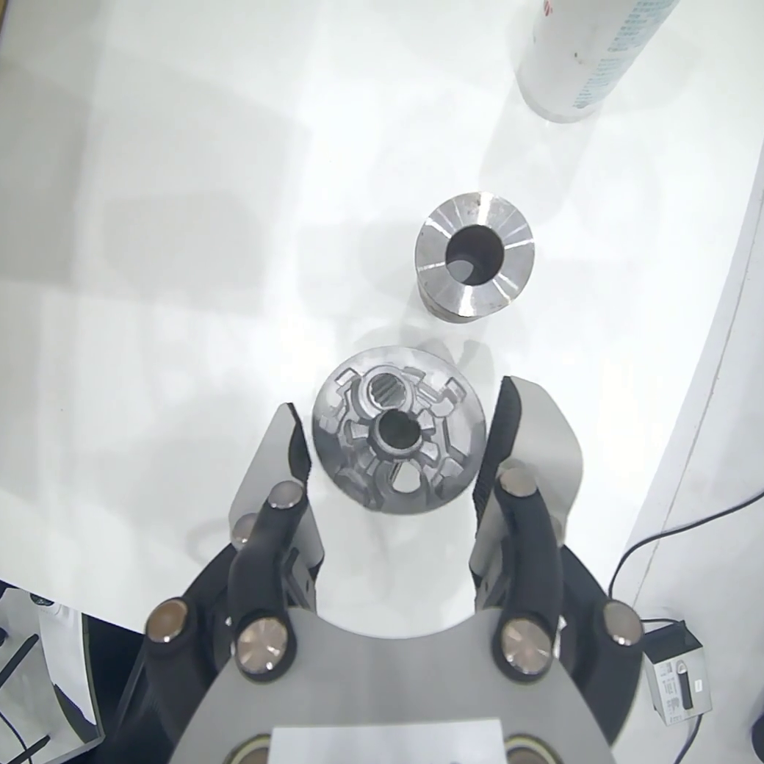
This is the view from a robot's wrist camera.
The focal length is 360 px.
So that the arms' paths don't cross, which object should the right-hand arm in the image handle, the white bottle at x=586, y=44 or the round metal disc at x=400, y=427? The white bottle
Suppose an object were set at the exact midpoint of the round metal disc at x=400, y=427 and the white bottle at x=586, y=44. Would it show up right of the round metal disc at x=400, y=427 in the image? Yes
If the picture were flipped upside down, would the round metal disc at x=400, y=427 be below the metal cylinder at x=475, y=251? No
